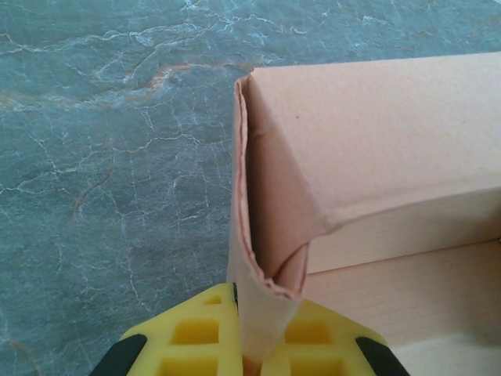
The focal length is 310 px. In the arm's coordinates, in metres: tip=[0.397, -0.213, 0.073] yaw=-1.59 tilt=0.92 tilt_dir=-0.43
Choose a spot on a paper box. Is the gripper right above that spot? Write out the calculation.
Paper box: pixel (365, 200)
Where the gripper would land: (193, 304)
Error right in the image ≈ -0.001 m
Error up in the image ≈ 0.017 m
Image right, in the arm's axes = (cos(yaw), sin(yaw)) = (cos(-1.59), sin(-1.59)) = (-0.019, -1.000)
Image up, in the arm's axes = (-sin(yaw), cos(yaw)) = (1.000, -0.019)
Move = error right × image right + error up × image up = -0.001 × (-0.019, -1.000) + 0.017 × (1.000, -0.019) = (0.017, 0.001) m
Target = tip + move = (0.397, -0.213) + (0.017, 0.001) = (0.414, -0.212) m
Length of the move = √(0.017² + 0.001²) = 0.017 m
Lined up (within 0.02 m)? 0.017 < 0.02, so yes
